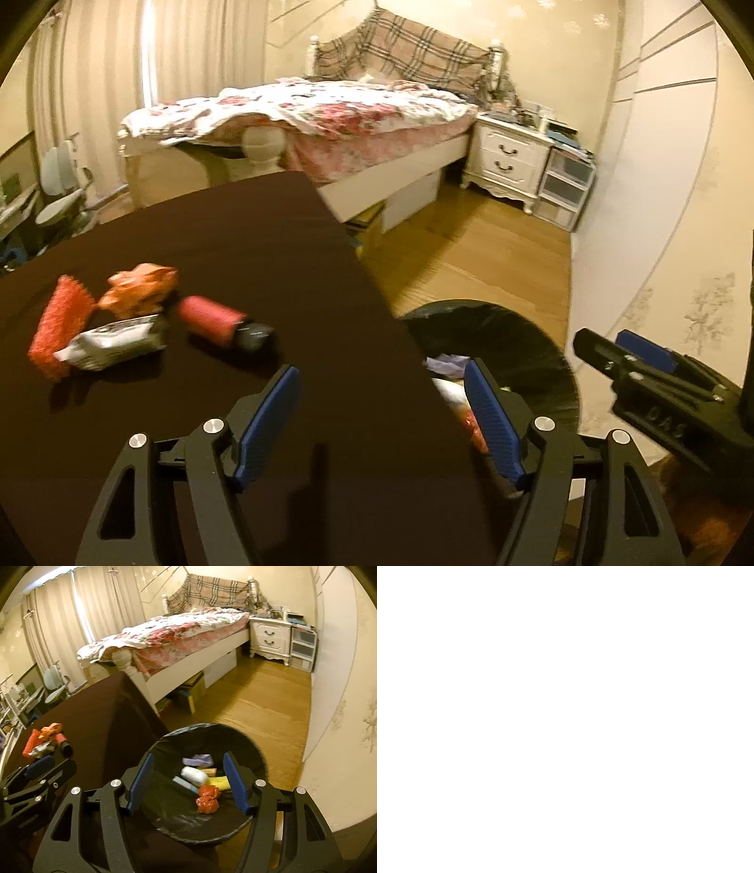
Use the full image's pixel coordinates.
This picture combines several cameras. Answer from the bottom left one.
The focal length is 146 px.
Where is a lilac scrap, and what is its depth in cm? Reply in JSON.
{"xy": [199, 760], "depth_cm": 35.3}
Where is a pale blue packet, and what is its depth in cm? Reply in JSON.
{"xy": [185, 784], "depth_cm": 32.0}
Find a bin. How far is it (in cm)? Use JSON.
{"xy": [165, 740], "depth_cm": 34.8}
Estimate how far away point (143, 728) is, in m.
0.37
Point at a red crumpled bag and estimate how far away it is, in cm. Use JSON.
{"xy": [208, 798], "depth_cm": 28.2}
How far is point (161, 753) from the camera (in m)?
0.34
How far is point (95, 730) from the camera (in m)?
0.21
